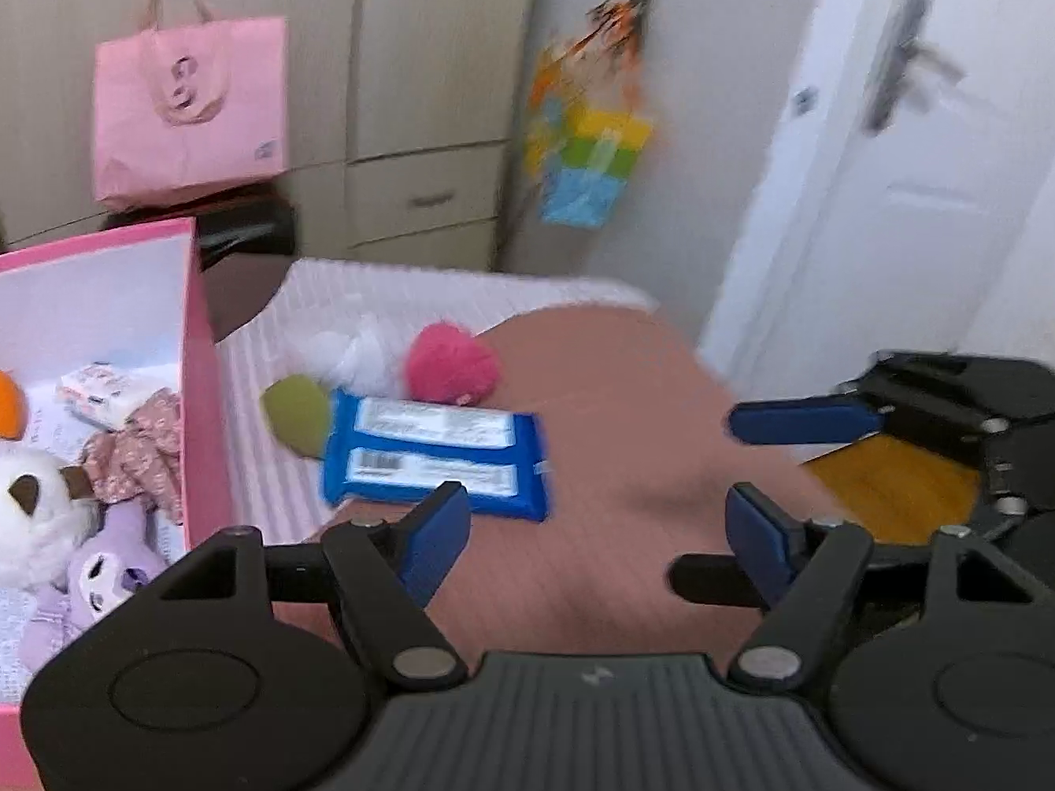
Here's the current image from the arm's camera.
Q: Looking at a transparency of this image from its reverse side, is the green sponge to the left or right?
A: Right
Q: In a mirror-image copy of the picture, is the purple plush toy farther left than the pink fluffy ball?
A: No
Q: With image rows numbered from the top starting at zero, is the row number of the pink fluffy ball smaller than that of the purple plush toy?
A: Yes
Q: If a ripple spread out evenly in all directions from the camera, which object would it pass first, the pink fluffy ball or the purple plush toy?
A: The purple plush toy
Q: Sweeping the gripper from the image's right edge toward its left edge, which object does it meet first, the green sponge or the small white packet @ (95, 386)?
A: The green sponge
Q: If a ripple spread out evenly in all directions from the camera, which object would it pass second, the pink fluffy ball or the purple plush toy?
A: The pink fluffy ball
